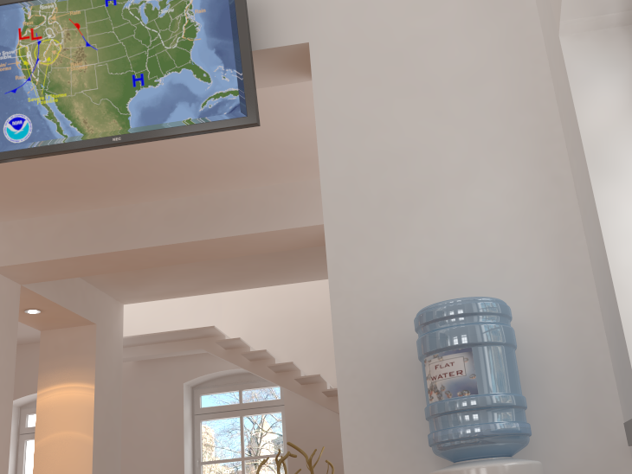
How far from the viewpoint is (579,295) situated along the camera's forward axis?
10.3ft

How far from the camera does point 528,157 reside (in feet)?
11.1

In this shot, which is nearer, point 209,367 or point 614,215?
point 614,215

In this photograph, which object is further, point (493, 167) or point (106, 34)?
point (106, 34)

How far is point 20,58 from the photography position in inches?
151

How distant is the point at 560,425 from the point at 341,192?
1.37 meters

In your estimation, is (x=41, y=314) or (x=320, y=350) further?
(x=320, y=350)

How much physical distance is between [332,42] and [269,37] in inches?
12.8

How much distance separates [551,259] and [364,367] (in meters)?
0.92

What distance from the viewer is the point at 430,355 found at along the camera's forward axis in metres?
2.81

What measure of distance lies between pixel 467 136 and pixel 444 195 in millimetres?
309

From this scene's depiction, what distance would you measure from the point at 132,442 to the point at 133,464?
277 mm

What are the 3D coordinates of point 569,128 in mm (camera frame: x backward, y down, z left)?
(-3269, -470, -1096)

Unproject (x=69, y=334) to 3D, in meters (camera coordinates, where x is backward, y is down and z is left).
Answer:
(-8.40, 1.05, 2.64)

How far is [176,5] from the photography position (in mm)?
3736

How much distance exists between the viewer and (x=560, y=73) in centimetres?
330

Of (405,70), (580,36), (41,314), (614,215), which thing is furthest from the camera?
(41,314)

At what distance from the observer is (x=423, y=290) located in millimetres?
3276

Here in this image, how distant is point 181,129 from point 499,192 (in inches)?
59.5

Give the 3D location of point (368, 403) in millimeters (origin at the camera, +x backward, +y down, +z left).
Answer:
(-3157, 686, -216)

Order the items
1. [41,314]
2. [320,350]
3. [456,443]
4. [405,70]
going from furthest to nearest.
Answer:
[320,350] > [41,314] > [405,70] > [456,443]

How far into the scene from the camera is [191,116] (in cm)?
368

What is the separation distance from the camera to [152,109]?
12.2 ft
